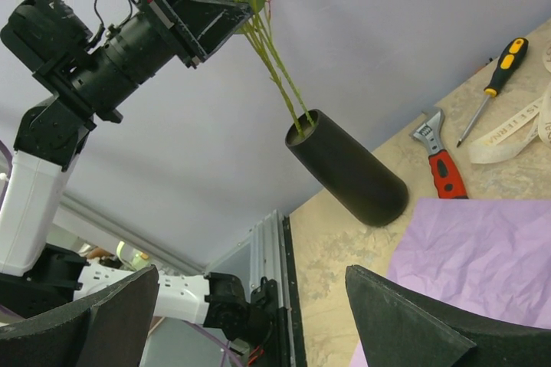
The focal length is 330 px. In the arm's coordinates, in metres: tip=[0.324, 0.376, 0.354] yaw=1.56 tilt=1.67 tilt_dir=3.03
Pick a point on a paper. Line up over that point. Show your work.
Paper: pixel (484, 254)
Where the gripper would land: below the image
Gap right in the image ≈ 0.071 m
Gap up in the image ≈ 0.177 m
Image right, in the arm's axes = (cos(yaw), sin(yaw)) = (cos(1.56), sin(1.56)) = (0.011, 1.000)
Image up, in the arm's axes = (-sin(yaw), cos(yaw)) = (-1.000, 0.011)
Move = gap right × image right + gap up × image up = 0.071 × (0.011, 1.000) + 0.177 × (-1.000, 0.011) = (-0.176, 0.073) m
Target = tip + move = (0.324, 0.376) + (-0.176, 0.073) = (0.148, 0.449) m
Length of the move = √((-0.176)² + 0.073²) = 0.191 m
Already lined up (within 0.02 m)? 0.191 ≥ 0.02, so no
